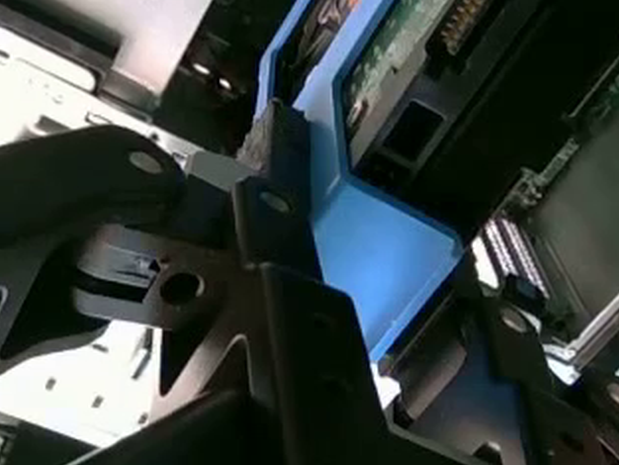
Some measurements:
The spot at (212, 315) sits 10.7cm from the camera.
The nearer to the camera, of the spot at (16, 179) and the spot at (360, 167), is the spot at (16, 179).
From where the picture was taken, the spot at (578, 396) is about 11.6cm away.
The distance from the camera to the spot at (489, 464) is 10.2cm.
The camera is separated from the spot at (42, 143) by 10.2cm.
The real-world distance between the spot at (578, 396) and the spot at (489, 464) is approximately 2.2cm.
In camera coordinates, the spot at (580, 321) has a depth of 39.7cm.
